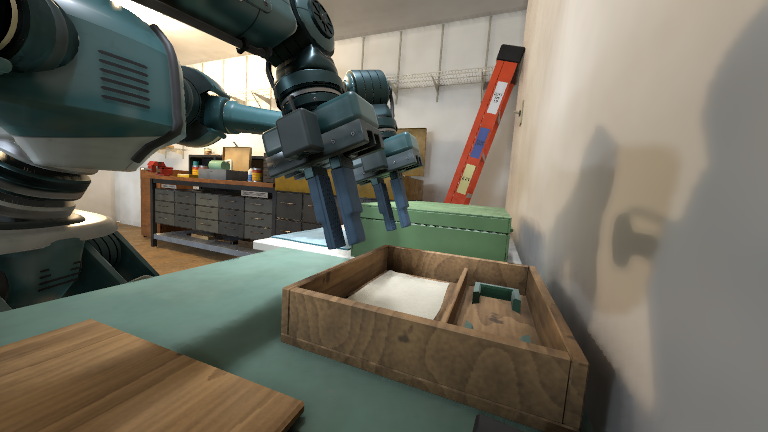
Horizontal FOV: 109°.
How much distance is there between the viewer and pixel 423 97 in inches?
103.30

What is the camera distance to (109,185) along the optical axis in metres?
4.65

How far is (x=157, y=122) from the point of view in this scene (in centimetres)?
43.9

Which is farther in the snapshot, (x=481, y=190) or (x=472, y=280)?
(x=481, y=190)

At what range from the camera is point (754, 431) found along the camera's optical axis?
3.30 inches

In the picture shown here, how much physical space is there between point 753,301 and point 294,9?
32.9cm

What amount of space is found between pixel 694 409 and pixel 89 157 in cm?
67.3

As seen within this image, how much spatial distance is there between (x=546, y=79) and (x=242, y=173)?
315.8 centimetres

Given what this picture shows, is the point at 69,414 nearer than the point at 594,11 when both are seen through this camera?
Yes

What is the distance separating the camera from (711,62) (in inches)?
4.65

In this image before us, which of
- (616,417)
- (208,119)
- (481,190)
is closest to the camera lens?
(616,417)

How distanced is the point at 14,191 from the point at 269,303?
462 millimetres

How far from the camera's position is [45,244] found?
0.45 m

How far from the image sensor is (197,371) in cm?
18.9

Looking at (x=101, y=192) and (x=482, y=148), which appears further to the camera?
(x=101, y=192)

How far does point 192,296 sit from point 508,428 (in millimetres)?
358

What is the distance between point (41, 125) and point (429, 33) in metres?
2.85

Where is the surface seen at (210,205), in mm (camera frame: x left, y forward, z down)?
(1835, 2905, -111)

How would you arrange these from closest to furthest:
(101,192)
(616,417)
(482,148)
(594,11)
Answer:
(616,417) < (594,11) < (482,148) < (101,192)

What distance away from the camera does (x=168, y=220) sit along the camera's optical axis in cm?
318.9

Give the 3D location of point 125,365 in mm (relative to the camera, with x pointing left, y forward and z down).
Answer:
(179, 190, 104)

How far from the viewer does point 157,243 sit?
11.447 feet

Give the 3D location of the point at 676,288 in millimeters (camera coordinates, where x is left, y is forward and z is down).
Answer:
(-133, 125, 33)
